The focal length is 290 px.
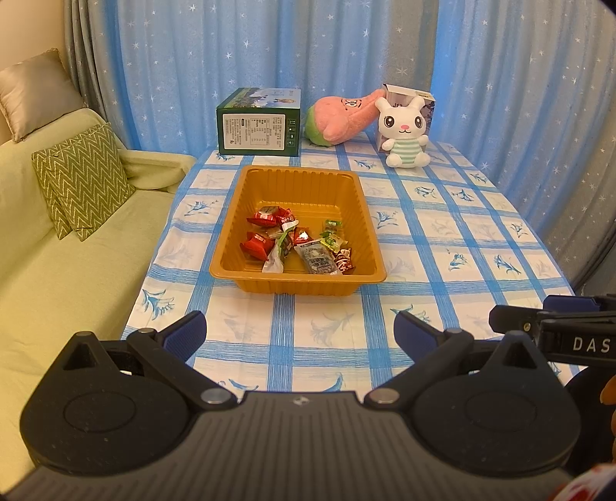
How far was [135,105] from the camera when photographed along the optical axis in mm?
1084

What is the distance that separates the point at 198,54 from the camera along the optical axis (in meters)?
0.894

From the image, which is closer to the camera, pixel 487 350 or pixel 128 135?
pixel 487 350

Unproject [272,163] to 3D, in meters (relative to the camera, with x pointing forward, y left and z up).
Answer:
(0.667, 0.068, 0.191)

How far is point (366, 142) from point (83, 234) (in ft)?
3.598

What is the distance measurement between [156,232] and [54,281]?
45.6 cm

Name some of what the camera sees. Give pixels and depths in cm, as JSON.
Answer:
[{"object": "white rabbit toy", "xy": [404, 131], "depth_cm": 63.1}, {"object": "orange plastic tray", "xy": [300, 181], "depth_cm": 52.9}, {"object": "green box", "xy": [258, 123], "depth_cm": 64.3}, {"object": "pink plush", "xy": [343, 116], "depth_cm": 69.4}]

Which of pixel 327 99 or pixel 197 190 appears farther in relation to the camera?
pixel 327 99

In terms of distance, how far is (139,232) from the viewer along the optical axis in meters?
0.961

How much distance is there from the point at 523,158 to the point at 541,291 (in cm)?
68.2

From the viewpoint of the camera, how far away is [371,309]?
379 millimetres

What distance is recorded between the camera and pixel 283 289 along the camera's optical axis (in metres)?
0.376

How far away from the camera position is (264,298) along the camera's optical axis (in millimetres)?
384

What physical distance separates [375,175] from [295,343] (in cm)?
46.3

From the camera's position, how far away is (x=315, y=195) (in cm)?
54.2

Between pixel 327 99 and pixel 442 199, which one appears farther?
pixel 327 99

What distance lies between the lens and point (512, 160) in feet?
2.656

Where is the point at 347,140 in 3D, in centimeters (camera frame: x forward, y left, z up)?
(75.9, -13.0, 28.8)
